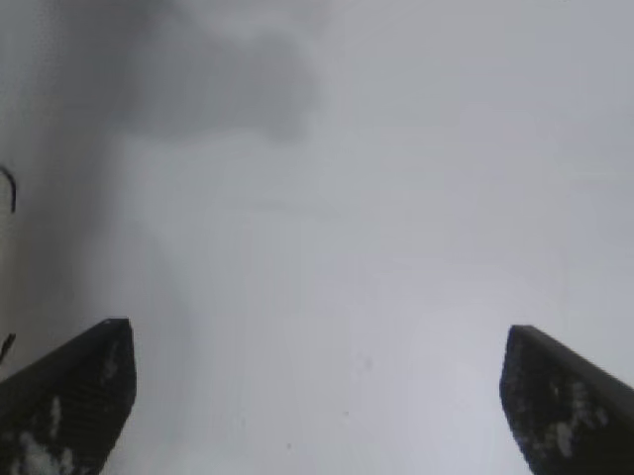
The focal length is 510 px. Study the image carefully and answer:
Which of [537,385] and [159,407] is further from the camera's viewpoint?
[159,407]

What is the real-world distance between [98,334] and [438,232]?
0.819 ft

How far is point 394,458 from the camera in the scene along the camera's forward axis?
0.331 m

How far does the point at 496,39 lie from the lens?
32.0cm

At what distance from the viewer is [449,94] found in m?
0.321

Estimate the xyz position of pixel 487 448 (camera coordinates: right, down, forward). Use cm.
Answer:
(10.7, 14.2, 32.7)

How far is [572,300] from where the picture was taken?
0.320m

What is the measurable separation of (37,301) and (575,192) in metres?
0.356

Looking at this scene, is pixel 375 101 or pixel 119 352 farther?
pixel 375 101

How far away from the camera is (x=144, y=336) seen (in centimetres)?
33.6

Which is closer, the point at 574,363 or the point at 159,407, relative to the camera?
the point at 574,363

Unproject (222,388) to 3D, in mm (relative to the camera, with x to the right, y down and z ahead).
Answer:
(-64, 106, 334)

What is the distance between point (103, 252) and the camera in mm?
339

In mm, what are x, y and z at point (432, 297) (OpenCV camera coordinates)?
(71, 45, 324)

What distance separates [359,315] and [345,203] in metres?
0.073

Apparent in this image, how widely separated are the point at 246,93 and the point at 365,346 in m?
0.182

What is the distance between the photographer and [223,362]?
1.094 ft

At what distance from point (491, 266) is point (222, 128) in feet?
0.639

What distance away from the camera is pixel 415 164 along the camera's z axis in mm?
323

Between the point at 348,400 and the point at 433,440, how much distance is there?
0.060 meters

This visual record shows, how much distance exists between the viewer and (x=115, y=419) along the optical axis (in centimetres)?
11.1
